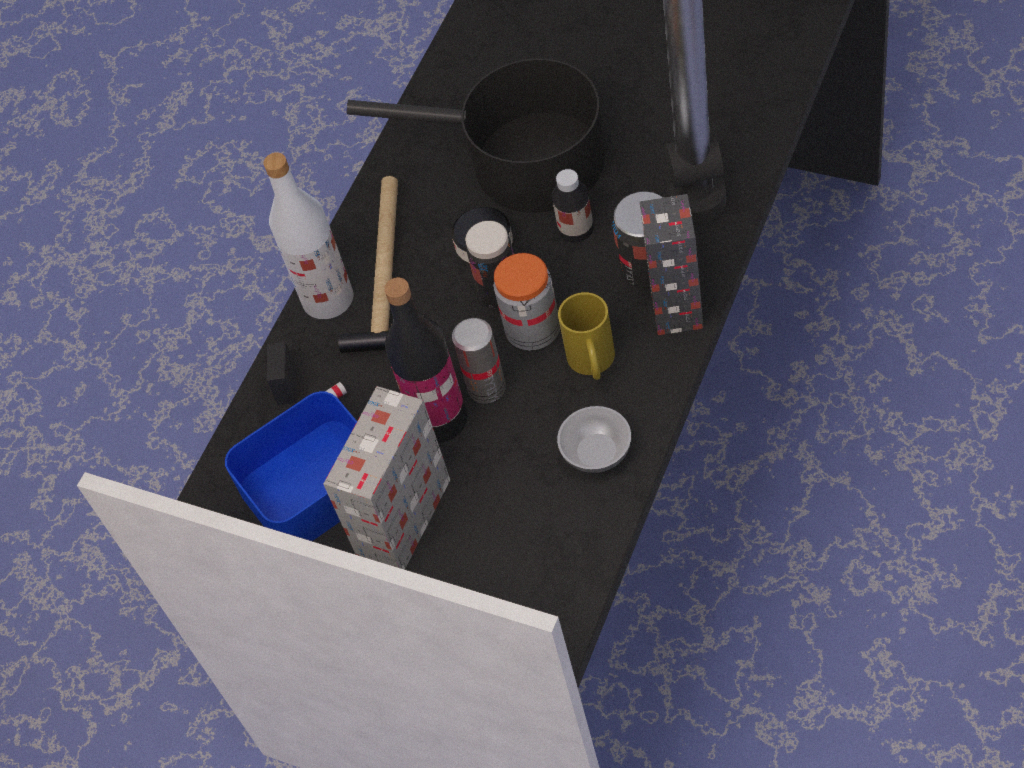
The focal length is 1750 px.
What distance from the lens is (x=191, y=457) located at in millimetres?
3219

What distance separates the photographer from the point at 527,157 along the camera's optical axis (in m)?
2.61

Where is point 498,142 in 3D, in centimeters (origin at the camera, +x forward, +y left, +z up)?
(263.2, 2.0, 36.4)

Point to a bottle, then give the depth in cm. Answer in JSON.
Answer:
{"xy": [423, 362], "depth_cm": 220.1}

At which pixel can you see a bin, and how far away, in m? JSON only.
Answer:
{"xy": [293, 466], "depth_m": 2.364}

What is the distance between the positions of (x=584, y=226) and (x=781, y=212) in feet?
3.11

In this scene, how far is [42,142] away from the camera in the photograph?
3.72 m

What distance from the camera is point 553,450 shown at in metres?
2.32

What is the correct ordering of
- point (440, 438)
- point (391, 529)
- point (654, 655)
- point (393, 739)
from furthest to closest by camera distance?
point (654, 655)
point (393, 739)
point (440, 438)
point (391, 529)

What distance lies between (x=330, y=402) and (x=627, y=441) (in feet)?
1.33

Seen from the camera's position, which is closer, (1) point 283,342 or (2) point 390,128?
(1) point 283,342

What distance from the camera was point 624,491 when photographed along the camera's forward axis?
2.27 meters

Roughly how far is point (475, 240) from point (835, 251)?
3.648ft

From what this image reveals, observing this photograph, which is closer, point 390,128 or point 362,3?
point 390,128

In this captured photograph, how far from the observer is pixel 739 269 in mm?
2443

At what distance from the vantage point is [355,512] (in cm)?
214.4

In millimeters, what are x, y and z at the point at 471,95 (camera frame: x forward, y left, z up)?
(2548, 59, 421)

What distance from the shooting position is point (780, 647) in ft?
9.34

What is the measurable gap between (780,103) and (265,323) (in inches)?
47.29
